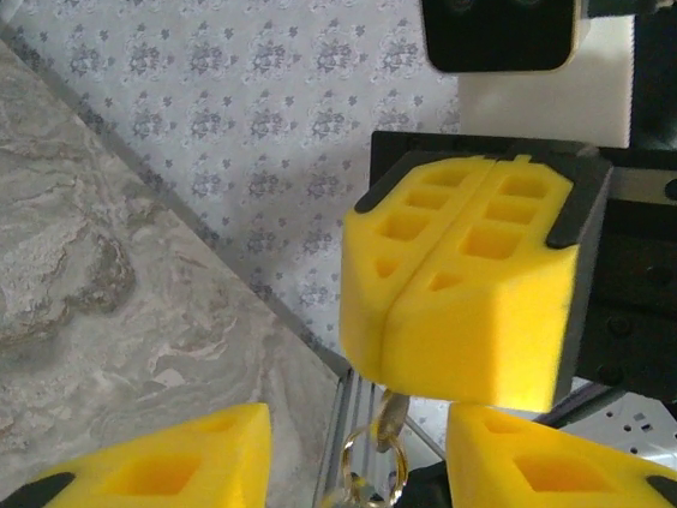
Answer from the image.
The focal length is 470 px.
Measured in 3D, the distance from the spot at (115, 393) to the spot at (213, 470) is 38.9 centimeters.
The spot at (195, 109) lies at roughly 66.4 centimeters from the camera.
From the lens, the spot at (479, 121) is about 15.4 centimeters away.
